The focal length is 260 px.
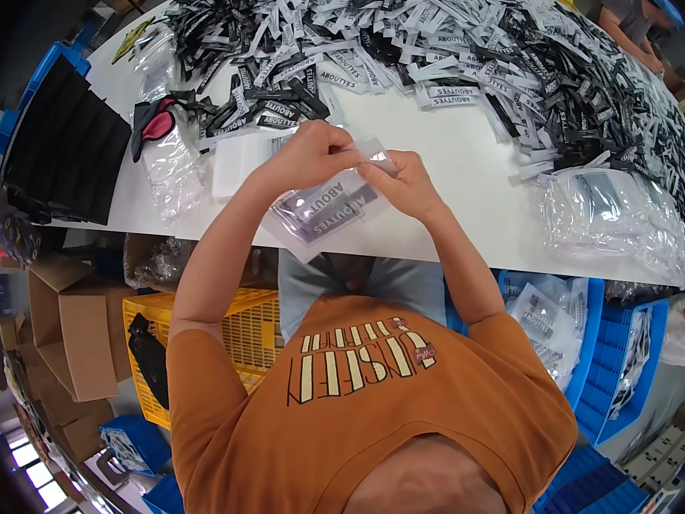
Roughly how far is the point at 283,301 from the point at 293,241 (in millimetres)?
296

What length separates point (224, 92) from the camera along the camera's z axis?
48.5 centimetres

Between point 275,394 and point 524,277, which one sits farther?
point 524,277

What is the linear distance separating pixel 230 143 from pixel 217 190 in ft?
0.323

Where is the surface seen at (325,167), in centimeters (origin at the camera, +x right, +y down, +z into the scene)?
(-1.9, -9.2, 26.2)

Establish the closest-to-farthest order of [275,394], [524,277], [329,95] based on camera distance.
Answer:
[275,394] < [329,95] < [524,277]

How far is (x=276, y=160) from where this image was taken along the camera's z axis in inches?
9.96

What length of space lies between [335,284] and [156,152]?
523mm

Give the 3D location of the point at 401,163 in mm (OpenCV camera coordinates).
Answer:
(67, -108, 285)

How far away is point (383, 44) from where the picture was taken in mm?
436

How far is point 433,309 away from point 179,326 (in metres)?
0.504

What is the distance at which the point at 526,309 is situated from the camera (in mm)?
521

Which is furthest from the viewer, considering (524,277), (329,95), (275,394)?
(524,277)

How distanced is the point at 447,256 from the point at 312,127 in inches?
9.17

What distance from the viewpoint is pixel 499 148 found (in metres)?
0.426

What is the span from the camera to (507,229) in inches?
16.65

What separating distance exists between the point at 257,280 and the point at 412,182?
1.018 metres

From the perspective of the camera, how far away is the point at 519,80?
34.8cm

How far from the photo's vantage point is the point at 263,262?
116.1cm

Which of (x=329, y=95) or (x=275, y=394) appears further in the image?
(x=329, y=95)

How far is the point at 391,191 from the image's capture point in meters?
0.292

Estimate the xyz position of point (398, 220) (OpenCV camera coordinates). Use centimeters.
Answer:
(9.3, -6.1, 42.8)
